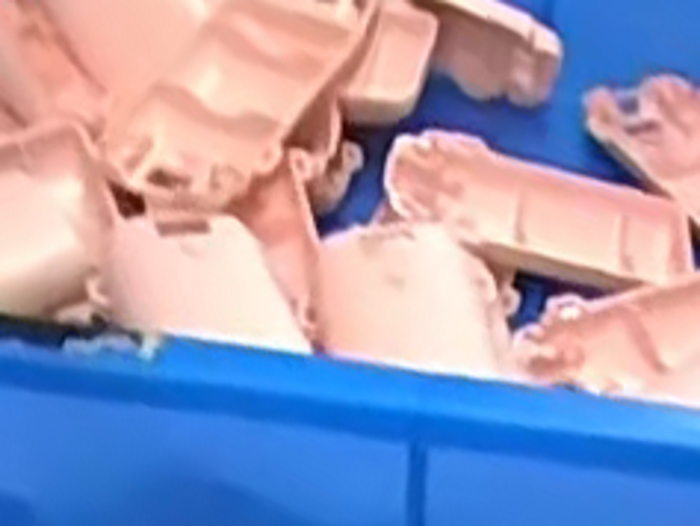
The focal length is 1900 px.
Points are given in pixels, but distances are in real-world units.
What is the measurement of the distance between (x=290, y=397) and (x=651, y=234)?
19.4 cm

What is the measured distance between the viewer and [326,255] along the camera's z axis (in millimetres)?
517

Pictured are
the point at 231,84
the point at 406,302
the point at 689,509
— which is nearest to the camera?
the point at 689,509

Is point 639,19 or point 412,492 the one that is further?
point 639,19

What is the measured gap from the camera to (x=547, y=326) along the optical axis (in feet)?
1.742

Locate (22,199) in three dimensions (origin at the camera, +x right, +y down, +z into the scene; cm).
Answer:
(-8.9, -1.8, 53.1)

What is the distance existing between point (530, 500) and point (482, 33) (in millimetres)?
250

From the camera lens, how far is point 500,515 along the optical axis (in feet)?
1.434

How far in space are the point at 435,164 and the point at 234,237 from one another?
0.088 metres

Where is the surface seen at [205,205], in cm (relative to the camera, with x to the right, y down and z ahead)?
(-3.9, -1.6, 52.7)

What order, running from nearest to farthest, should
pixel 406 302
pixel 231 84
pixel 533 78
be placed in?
pixel 406 302 → pixel 231 84 → pixel 533 78

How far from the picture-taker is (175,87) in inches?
22.17

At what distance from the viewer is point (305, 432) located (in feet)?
1.407

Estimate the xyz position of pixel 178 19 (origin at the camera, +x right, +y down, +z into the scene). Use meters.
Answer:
(-0.052, -0.075, 0.589)

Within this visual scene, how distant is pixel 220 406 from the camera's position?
427mm

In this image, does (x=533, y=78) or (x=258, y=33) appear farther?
(x=533, y=78)

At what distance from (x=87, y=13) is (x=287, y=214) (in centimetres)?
11.1

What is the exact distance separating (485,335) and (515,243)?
0.184 feet

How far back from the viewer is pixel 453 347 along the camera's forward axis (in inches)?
19.58

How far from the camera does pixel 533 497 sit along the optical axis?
1.409 ft

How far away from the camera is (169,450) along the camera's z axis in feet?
1.459

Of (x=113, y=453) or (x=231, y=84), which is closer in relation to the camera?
(x=113, y=453)

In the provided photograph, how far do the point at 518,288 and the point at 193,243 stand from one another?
0.337 ft
